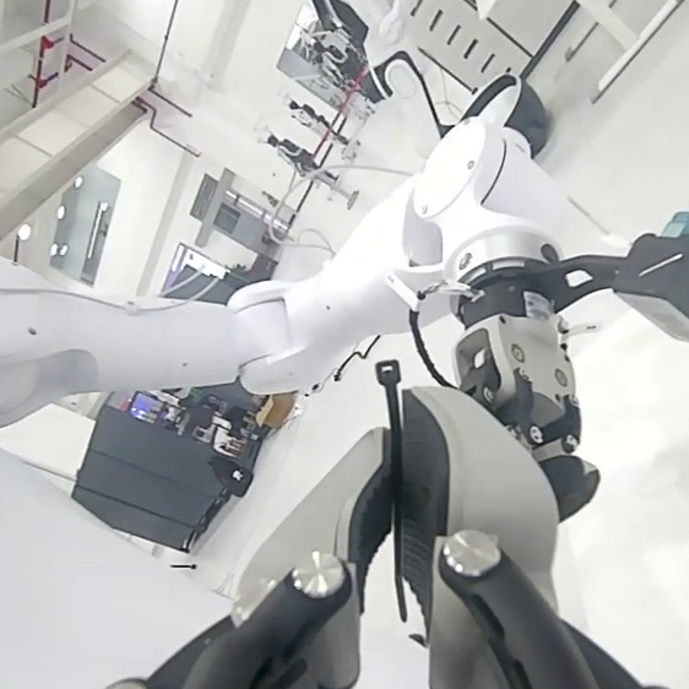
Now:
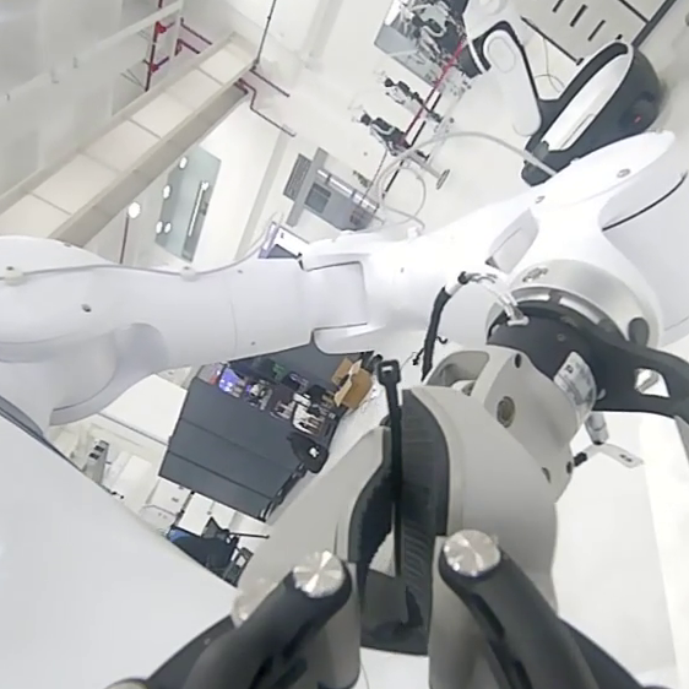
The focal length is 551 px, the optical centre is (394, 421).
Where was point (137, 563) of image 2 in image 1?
[100, 556]
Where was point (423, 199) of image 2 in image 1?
[334, 219]
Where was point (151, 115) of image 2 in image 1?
[40, 133]
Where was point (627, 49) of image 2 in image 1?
[515, 81]
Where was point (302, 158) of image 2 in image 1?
[208, 179]
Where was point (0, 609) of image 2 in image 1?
out of view
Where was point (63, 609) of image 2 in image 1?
[26, 589]
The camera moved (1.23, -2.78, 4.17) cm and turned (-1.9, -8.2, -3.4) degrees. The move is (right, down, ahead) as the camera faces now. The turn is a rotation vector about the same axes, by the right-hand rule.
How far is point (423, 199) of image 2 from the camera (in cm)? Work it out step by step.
Same point in image 1: (334, 219)
Lens distortion: small
Without the rotation = (334, 219) rotated by (1.9, 8.2, 3.4) degrees = (426, 198)
Disparity in x = 426 - 423 = 3 px, too small to triangulate
Estimated depth ≈ 558.5 cm
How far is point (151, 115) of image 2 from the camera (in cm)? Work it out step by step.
Same point in image 1: (40, 133)
Lens distortion: small
Without the rotation = (40, 133) rotated by (1.9, 8.2, 3.4) degrees = (154, 115)
Disparity in x = 154 - 151 = 3 px, too small to triangulate
Estimated depth ≈ 570.4 cm
